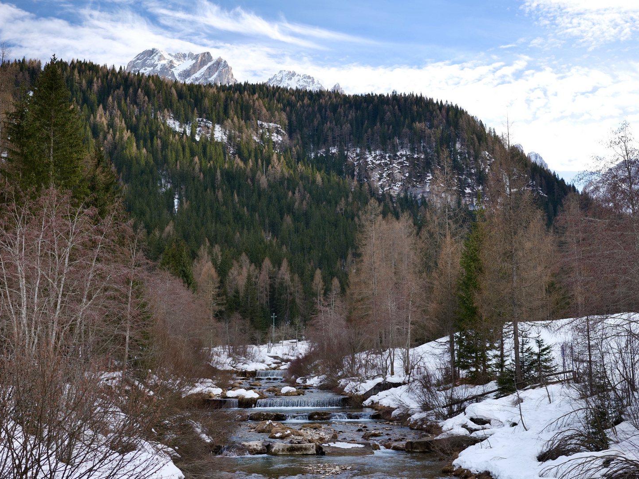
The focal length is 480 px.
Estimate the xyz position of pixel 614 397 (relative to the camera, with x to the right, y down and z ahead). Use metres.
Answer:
(8.86, 4.76, 14.59)

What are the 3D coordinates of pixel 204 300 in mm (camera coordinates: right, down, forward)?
(-15127, 7995, 63231)

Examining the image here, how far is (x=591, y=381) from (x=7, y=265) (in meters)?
19.9

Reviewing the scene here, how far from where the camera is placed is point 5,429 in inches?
188

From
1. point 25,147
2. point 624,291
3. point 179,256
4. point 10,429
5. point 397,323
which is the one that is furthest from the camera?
point 179,256

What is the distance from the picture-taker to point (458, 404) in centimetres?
2333

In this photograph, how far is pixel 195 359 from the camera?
3332 cm

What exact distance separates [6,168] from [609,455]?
104ft

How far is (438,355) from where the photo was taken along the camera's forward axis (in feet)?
110

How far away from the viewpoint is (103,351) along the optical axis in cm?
2253

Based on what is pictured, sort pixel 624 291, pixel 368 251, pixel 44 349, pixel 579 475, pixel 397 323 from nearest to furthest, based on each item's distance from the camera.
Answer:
pixel 44 349 → pixel 579 475 → pixel 624 291 → pixel 397 323 → pixel 368 251

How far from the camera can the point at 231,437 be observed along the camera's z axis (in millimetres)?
22225

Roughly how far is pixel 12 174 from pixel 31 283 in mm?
11536

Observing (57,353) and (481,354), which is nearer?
(57,353)

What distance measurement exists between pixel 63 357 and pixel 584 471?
1177cm

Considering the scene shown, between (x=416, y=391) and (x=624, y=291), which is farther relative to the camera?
(x=416, y=391)

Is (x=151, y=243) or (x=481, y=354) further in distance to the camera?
(x=151, y=243)

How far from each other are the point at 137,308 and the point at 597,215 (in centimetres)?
2087

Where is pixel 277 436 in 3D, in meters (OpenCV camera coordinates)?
(-1.99, 9.23, 22.49)

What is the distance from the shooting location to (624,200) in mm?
15339

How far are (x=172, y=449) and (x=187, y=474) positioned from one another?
1.05 m

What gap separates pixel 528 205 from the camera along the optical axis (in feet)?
78.0

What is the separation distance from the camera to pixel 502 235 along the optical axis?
80.1ft
